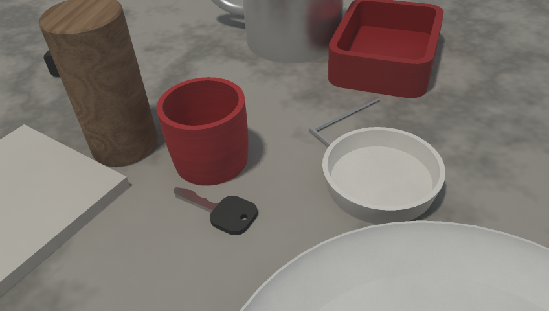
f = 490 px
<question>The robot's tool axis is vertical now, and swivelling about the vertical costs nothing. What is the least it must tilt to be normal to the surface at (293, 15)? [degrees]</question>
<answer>90°</answer>
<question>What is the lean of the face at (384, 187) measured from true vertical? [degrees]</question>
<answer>90°</answer>
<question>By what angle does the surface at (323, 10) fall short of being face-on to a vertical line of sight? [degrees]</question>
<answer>90°</answer>
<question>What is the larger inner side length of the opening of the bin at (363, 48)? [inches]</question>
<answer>3 inches</answer>
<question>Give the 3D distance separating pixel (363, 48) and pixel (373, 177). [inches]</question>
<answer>5 inches</answer>
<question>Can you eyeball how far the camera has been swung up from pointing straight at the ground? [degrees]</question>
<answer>48°</answer>
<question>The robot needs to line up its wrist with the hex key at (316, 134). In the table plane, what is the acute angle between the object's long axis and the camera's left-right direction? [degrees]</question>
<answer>34°</answer>
